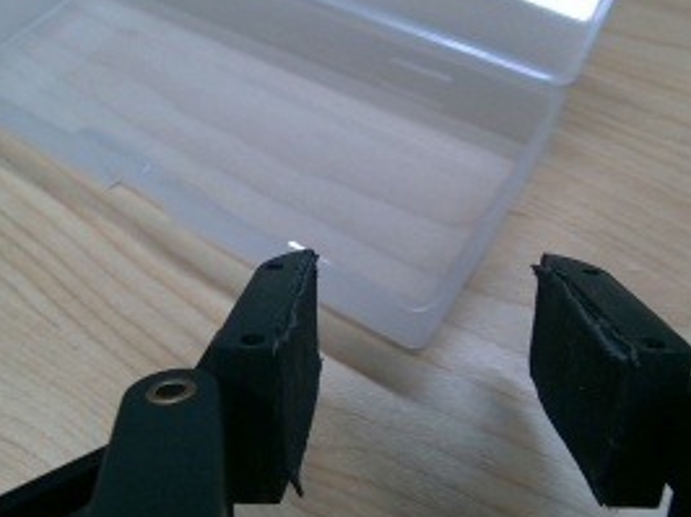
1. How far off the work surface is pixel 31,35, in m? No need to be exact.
0.00
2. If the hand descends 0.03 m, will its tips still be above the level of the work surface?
nope
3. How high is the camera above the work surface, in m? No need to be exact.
0.12
